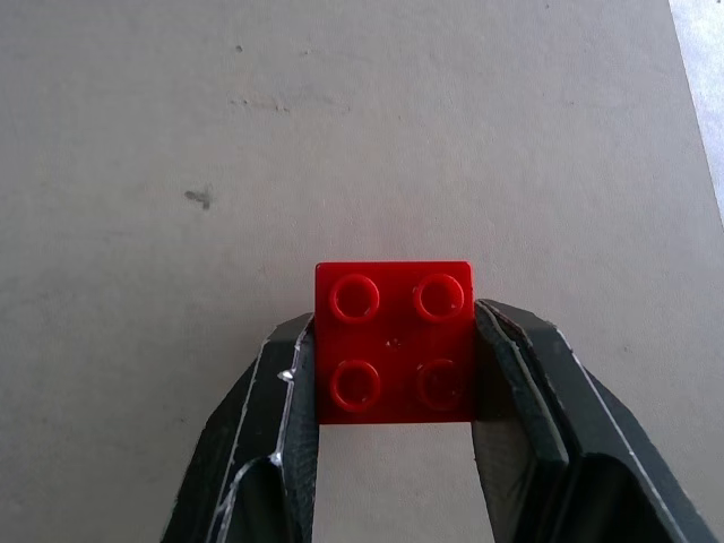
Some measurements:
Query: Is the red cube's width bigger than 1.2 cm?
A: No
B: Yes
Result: B
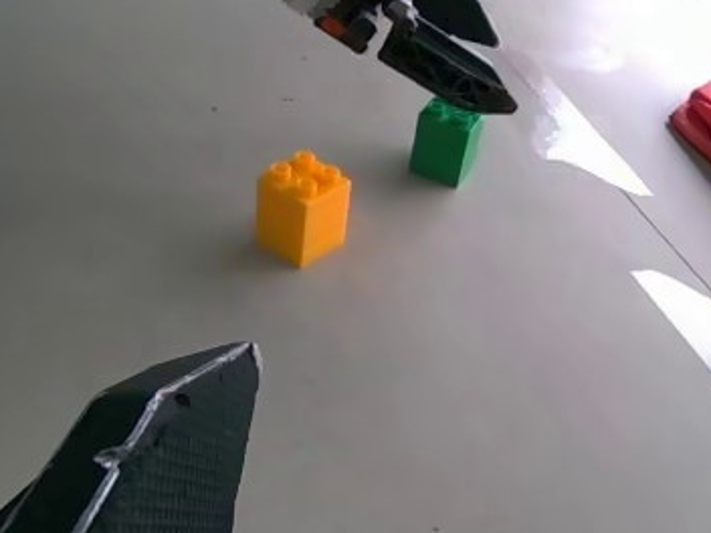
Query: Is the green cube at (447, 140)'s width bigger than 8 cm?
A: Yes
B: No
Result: B
